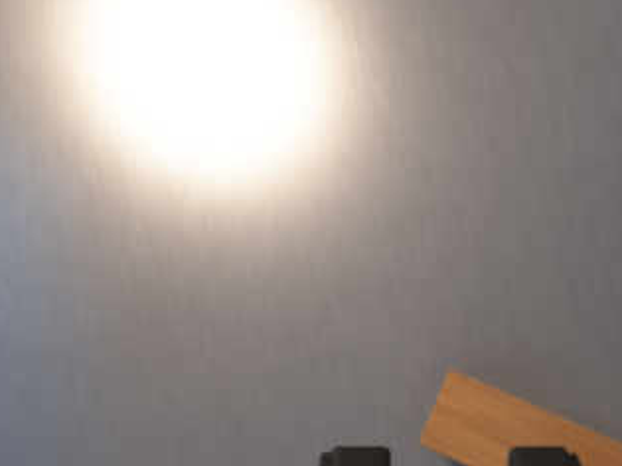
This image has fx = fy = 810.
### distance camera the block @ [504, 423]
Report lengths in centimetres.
37.3 cm

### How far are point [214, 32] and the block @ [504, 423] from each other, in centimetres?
28.3 cm

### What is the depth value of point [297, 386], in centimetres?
44.9 cm

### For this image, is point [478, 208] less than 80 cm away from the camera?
Yes

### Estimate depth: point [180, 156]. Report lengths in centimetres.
48.5 cm

